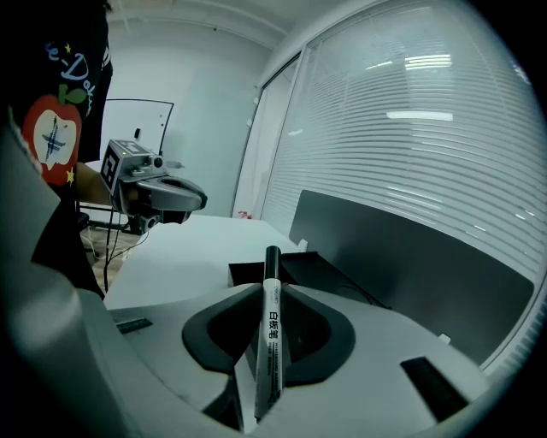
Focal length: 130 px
Q1. What's the length of the vector from the box at column 300, row 268 to the point at column 349, row 164 (inches)?
A1. ~15.5 inches

Q2. With the box at column 300, row 268 as zero, what's the depth of the point at column 323, row 120 (inches)?
A2. ~8.7 inches

Q3. How much is the distance from the point at column 338, row 221 to the point at column 220, row 180 (inches)?
A3. ~58.7 inches

Q4. The point at column 232, row 281 closer than 20 inches to the lens?
A4. Yes

Q5. i need the depth for the point at column 296, row 280
(Unit: inches)
A5. ~9.4 inches

Q6. How far is it from the point at column 323, row 120 over to the point at column 232, row 281 (inches)?
A6. ~28.3 inches

Q7. Depth reading at the point at column 338, row 221 (inches)?
A7. ~15.2 inches

Q8. What's the depth of the point at column 220, row 180 in this frame (inches)?
A8. ~59.1 inches

